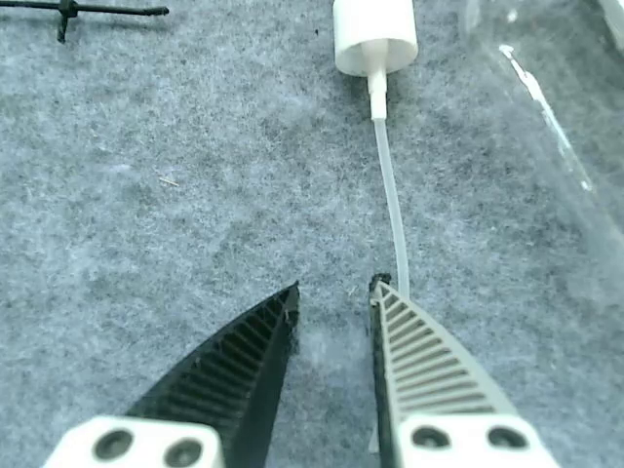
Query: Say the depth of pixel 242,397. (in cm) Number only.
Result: 9
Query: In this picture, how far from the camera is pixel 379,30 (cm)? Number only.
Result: 11
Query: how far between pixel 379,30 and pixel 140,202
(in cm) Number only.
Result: 9
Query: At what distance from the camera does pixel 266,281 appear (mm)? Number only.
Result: 133
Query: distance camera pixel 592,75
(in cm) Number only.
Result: 12
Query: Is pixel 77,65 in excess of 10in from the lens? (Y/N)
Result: N
